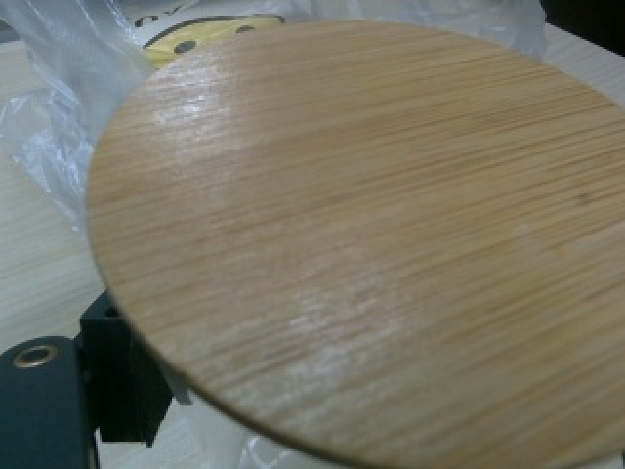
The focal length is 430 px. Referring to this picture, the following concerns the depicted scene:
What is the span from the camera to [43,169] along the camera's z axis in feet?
0.71

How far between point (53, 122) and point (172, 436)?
6.82 inches

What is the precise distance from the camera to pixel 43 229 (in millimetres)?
234

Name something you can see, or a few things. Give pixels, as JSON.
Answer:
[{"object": "disc", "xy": [409, 235]}]

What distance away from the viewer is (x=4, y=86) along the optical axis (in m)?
0.33

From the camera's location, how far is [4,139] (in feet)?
0.76

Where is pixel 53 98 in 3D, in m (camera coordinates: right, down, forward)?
(-0.154, -0.081, 0.245)

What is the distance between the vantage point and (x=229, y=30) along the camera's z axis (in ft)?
1.10

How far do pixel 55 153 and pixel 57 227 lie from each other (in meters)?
0.04

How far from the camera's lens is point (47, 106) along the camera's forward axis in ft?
0.78

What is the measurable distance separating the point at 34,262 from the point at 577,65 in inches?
18.86

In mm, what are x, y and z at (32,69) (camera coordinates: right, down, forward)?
(-237, -139, 346)

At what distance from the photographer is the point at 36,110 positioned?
256mm

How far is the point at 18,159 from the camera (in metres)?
0.23
